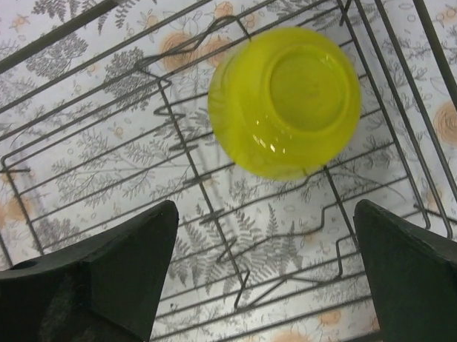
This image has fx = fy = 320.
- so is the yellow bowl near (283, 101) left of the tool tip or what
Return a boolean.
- false
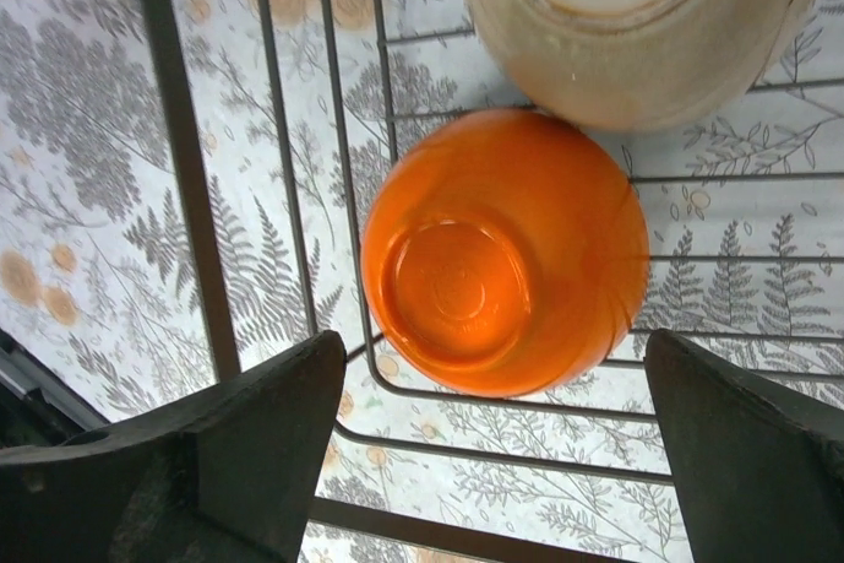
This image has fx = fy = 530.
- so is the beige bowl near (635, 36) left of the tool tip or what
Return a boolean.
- false
